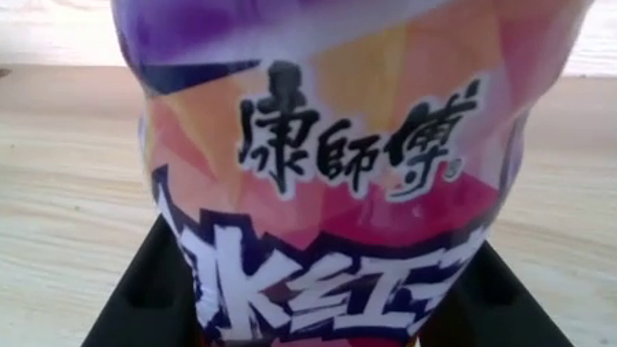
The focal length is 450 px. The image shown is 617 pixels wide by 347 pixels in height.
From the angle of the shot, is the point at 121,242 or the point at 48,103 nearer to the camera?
the point at 121,242

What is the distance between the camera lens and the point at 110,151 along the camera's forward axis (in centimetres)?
35.3

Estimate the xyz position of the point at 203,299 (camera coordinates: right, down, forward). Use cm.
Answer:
(-1.7, 2.1, 7.2)

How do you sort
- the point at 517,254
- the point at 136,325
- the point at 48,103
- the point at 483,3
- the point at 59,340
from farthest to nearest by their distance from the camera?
the point at 48,103
the point at 517,254
the point at 59,340
the point at 136,325
the point at 483,3

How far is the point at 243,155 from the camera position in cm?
5.6

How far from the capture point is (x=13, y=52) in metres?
0.56

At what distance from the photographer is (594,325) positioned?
0.20m

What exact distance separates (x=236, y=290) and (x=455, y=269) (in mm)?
34

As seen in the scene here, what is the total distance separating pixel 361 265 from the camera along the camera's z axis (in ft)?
0.21

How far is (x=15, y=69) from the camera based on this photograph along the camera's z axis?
0.55m

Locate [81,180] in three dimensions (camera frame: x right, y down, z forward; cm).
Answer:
(-16.6, 0.5, 31.8)

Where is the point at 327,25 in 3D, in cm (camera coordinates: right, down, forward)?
(0.2, -1.6, 4.8)

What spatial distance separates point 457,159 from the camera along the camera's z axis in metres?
0.06

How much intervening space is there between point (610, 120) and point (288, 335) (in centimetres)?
36.1

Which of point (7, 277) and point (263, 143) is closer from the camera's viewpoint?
point (263, 143)

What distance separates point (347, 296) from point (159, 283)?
0.04m

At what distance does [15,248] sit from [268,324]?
25.6cm

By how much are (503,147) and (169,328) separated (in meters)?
0.06

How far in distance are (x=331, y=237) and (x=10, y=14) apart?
2.059 feet

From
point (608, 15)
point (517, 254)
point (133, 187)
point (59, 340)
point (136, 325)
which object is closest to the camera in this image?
point (136, 325)

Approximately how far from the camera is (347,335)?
0.07 m

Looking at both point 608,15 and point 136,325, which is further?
point 608,15

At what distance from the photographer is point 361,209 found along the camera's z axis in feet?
0.20
